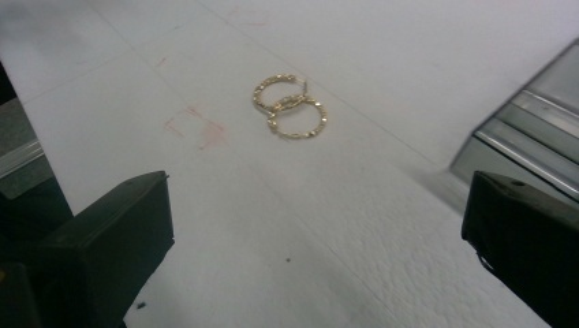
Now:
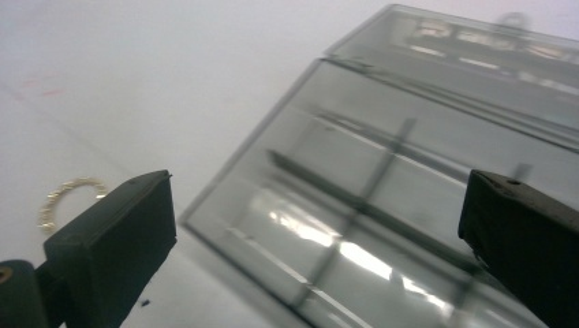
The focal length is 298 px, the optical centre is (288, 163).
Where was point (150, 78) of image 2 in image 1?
[353, 32]
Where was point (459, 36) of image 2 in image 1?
out of view
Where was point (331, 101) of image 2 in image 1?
[543, 87]
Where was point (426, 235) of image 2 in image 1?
out of view
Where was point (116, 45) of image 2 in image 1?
out of view
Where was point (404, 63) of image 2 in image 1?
out of view
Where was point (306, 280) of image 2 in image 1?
hidden
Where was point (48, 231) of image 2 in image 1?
[273, 130]
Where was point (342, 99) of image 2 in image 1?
[555, 87]
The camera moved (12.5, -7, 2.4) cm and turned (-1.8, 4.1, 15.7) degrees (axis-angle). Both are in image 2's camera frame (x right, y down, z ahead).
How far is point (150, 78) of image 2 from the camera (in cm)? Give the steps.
Match in image 1: (353, 32)
Lens distortion: small
Corrected for the turn = (353, 32) rotated by (1.8, -4.1, -15.7) degrees = (293, 12)
Parallax in x = 293 − 150 = 143 px
Pixels from centre = 293 − 288 = 5 px
Depth = (focal length × move right − pixels from centre × move ahead) / parallax = (298 × 12.5 − 5 × 2.4) / 143 = (3725 − 12) / 143 = 3713 / 143 = 26.0 cm
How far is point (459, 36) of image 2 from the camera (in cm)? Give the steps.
Match in image 1: out of view, so can't triangulate
Depth ≈ 22.8 cm
